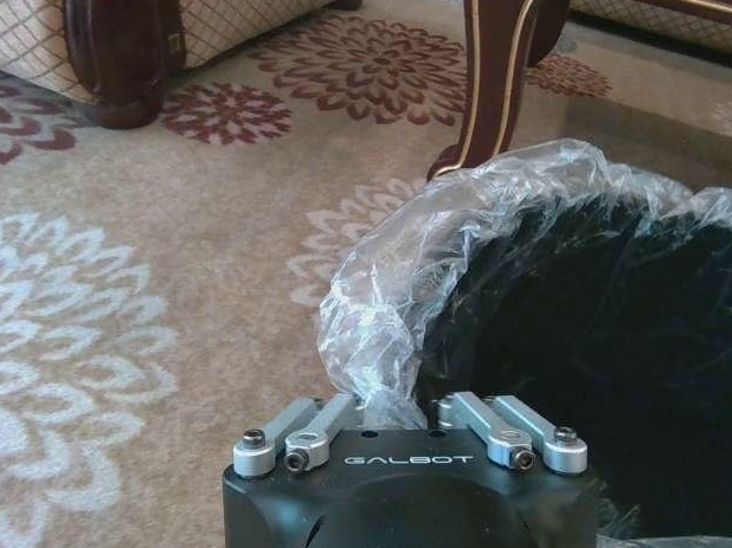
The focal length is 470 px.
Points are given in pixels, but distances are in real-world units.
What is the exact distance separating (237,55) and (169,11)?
0.28 meters

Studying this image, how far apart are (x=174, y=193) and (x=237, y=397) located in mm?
329

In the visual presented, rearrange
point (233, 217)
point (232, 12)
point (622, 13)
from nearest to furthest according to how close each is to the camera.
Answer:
point (233, 217)
point (232, 12)
point (622, 13)

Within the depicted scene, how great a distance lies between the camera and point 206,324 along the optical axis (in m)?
0.49

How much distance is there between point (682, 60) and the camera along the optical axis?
1.43 m

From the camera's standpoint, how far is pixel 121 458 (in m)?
0.38

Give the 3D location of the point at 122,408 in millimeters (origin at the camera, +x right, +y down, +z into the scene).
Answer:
(-216, 120, 411)

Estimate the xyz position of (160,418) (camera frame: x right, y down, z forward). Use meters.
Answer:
(-0.182, 0.128, 0.410)

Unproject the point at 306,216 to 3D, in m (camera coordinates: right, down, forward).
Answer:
(-0.081, -0.079, 0.639)

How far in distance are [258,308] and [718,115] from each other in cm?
125.5

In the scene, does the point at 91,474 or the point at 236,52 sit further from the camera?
the point at 236,52

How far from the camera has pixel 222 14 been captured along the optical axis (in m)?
0.82

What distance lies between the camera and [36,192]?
23.33 inches

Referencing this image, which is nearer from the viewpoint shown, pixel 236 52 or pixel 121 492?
pixel 121 492

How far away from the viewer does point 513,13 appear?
52.8 cm

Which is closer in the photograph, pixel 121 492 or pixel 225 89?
pixel 121 492

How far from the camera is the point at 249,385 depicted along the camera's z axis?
0.45 meters

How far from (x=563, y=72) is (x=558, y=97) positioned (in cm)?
17.5

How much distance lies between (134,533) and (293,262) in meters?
0.32

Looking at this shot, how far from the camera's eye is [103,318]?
0.47m

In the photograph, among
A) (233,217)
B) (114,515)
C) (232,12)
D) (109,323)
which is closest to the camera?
(114,515)

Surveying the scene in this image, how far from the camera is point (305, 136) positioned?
30.93 inches

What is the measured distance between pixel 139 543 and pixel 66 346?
207mm
